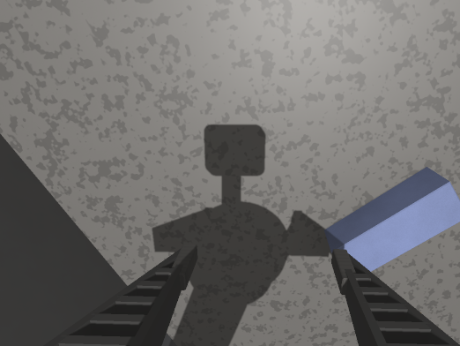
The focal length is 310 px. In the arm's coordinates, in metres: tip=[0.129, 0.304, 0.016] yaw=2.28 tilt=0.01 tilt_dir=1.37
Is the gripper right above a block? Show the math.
Block: at (398, 220)
Spot straight below the gripper: (267, 177)
Gap right in the image ~ 0.097 m
Gap up in the image ~ -0.017 m
Image right, in the arm's axes = (cos(yaw), sin(yaw)) = (cos(2.28), sin(2.28)) = (-0.651, 0.759)
Image up, in the arm's axes = (-sin(yaw), cos(yaw)) = (-0.759, -0.651)
Move = gap right * image right + gap up * image up = 0.097 * (-0.651, 0.759) + (-0.017) * (-0.759, -0.651) = (-0.050, 0.085) m
New position = tip + move = (0.129, 0.304) + (-0.050, 0.085) = (0.079, 0.389) m
Length of the move = sqrt((-0.050)**2 + 0.085**2) = 0.099 m
Lined up (within 0.02 m)? 0.099 >= 0.02, so no
